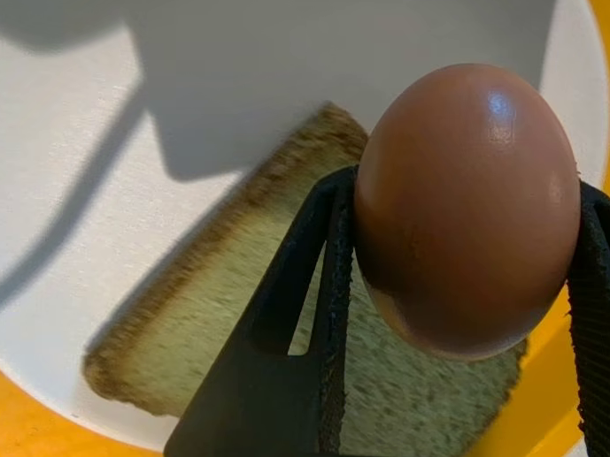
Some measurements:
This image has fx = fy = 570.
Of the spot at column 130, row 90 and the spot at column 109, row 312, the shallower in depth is the spot at column 130, row 90.
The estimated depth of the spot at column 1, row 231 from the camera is 15 cm.
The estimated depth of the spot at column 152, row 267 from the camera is 17 cm.
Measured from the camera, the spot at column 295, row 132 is 16 cm away.
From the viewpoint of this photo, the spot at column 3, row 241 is 16 cm away.
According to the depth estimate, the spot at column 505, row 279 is 9 cm from the camera.
